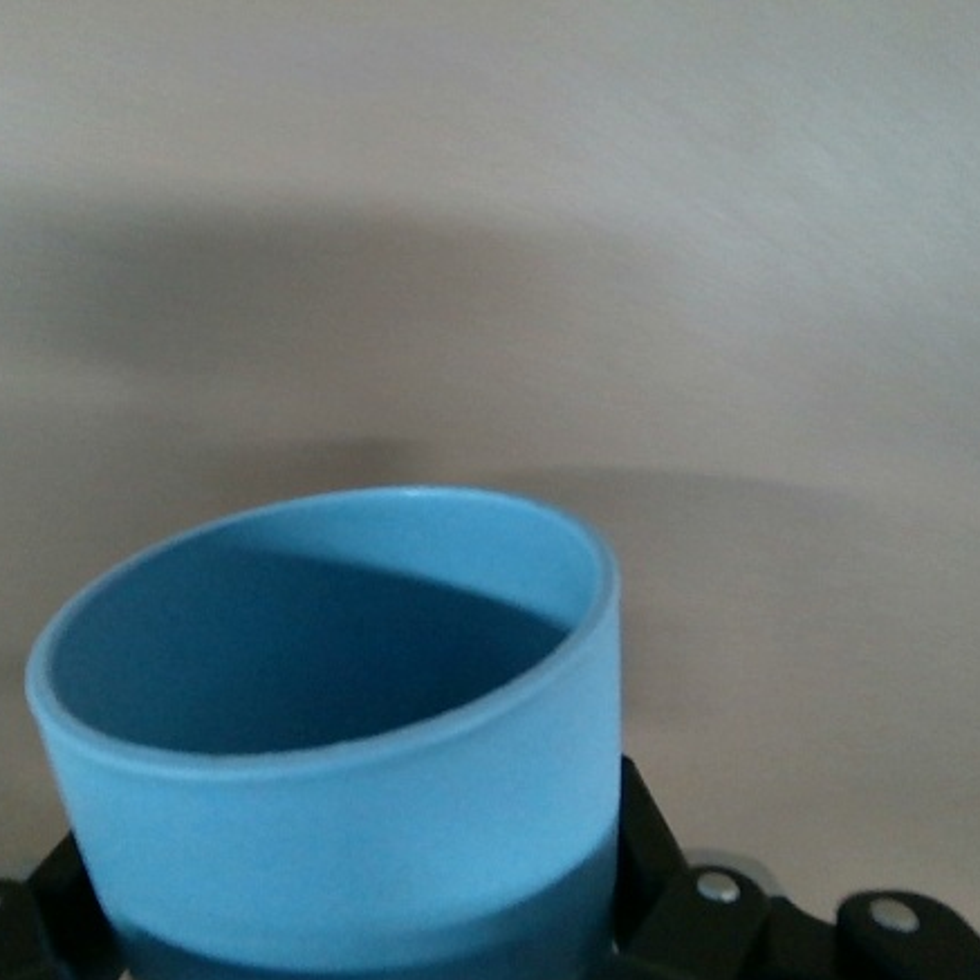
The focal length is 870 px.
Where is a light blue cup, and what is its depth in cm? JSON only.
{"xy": [328, 720], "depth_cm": 15.1}
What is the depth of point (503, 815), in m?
0.092
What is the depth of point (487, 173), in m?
0.170
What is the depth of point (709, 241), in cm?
17.0
